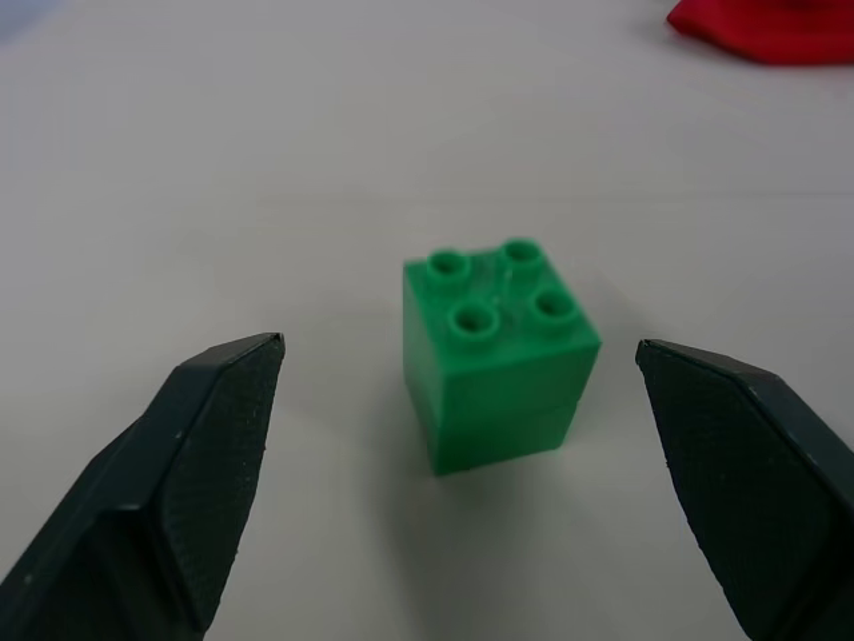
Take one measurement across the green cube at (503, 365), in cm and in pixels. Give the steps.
Actual size: about 5.1 cm
Endpoints: (476, 252), (526, 455)
Apparent size = sqrt((526 - 476)^2 + (455 - 252)^2) = 209 px
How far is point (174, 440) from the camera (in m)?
0.061
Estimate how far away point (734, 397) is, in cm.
7.2
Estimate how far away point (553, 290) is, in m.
0.115
